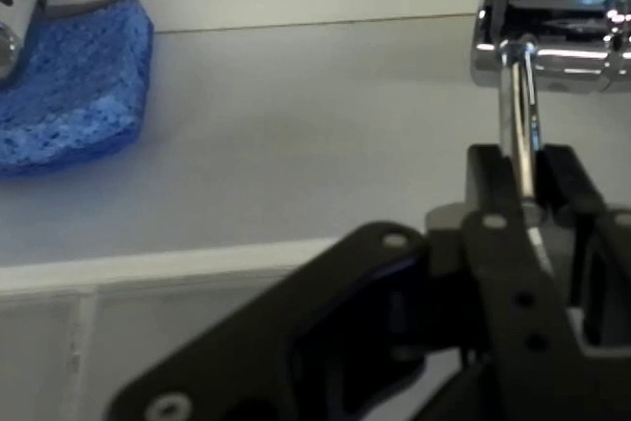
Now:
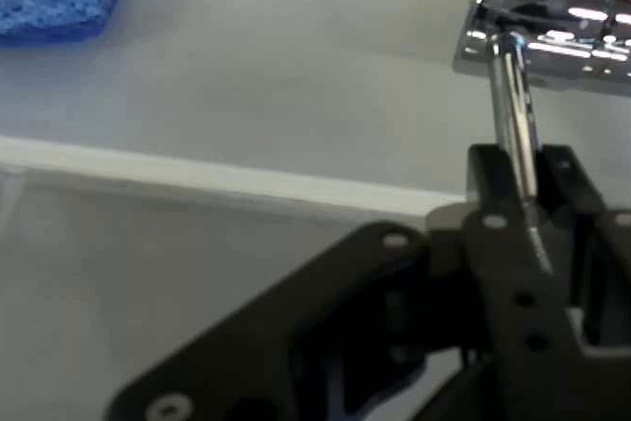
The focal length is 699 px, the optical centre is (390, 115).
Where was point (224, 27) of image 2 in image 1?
[252, 100]
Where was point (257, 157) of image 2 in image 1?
[314, 225]
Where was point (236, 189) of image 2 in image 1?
[300, 261]
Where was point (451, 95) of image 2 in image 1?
[488, 119]
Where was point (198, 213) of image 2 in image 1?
hidden
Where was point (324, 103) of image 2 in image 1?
[366, 155]
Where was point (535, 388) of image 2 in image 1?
on the gripper
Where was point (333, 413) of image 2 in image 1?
on the gripper
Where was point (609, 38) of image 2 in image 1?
out of view
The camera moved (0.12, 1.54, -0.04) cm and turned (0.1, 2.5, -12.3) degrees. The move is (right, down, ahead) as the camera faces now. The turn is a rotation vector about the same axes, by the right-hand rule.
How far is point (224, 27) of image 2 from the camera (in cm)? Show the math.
In image 1: (252, 100)
Lens distortion: small
With the camera's turn undone = (252, 100) rotated by (-0.1, -2.5, 12.3) degrees = (227, 68)
Parallax in y = 68 − 27 = 41 px
Pixels from centre = 68 − 115 = -47 px
Depth = (focal length × move down − pixels from centre × move ahead) ÷ parallax = (699 × 1.54 − (-47) × (-0.04)) ÷ 41 = (1076.46 − 1.88) ÷ 41 = 1074.58 ÷ 41 = 26.2 cm
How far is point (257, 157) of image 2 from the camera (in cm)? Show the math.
In image 1: (314, 225)
Lens distortion: small
With the camera's turn undone = (314, 225) rotated by (-0.1, -2.5, 12.3) degrees = (261, 205)
Parallax in y = 205 − 157 = 48 px
Pixels from centre = 205 − 115 = 90 px
Depth = (focal length × move down − pixels from centre × move ahead) ÷ parallax = (699 × 1.54 − 90 × (-0.04)) ÷ 48 = (1076.46 − (-3.6)) ÷ 48 = 1080.06 ÷ 48 = 22.5 cm
